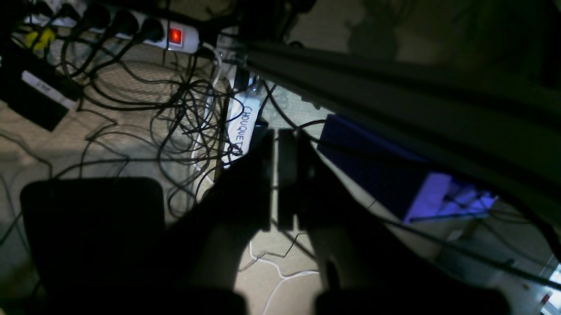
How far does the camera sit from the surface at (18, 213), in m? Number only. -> 0.473
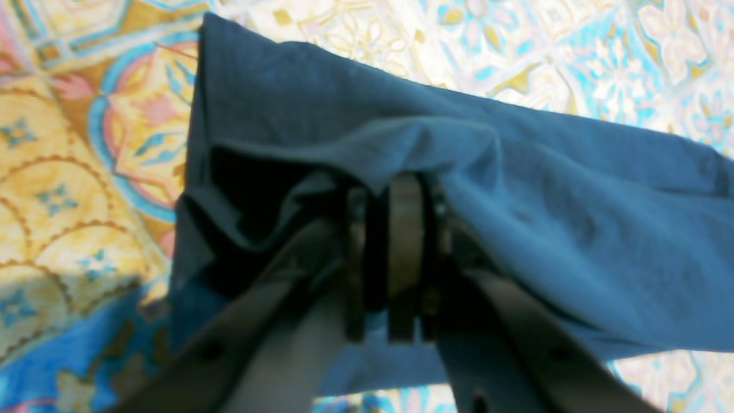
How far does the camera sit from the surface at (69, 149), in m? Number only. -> 0.166
